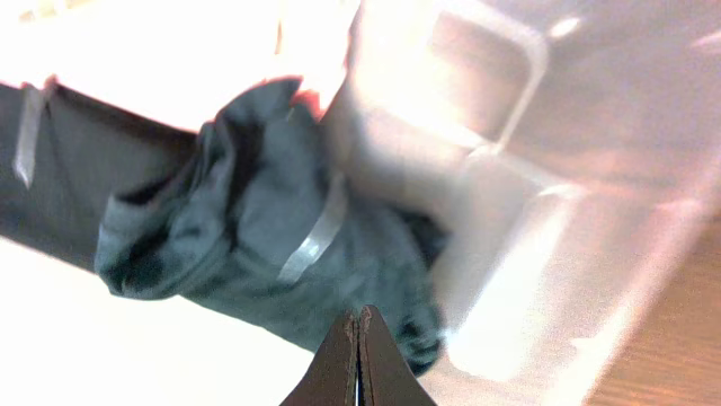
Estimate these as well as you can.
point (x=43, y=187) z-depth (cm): 20
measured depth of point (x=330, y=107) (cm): 23
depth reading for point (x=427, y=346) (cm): 19
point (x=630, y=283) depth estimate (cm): 25
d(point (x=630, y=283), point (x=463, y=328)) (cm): 12
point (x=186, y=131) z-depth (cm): 21
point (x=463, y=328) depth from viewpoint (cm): 26
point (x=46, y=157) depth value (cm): 19
